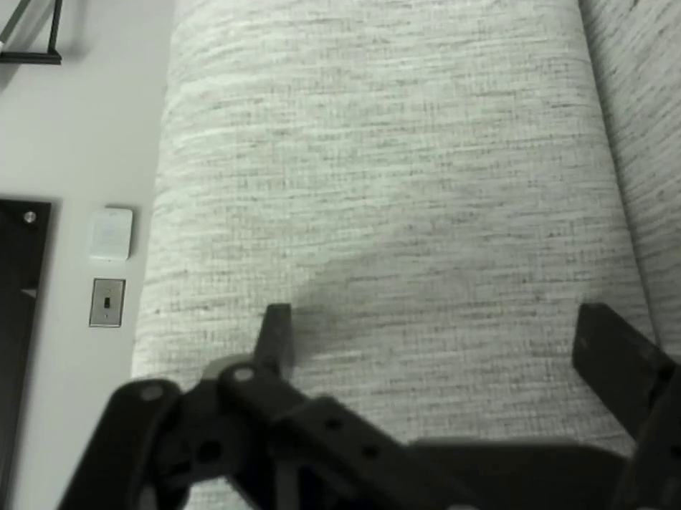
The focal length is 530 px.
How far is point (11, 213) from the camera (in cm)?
125.3
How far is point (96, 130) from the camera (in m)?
1.35
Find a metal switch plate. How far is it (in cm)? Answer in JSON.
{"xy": [108, 290], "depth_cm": 125.3}
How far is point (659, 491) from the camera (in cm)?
7.4
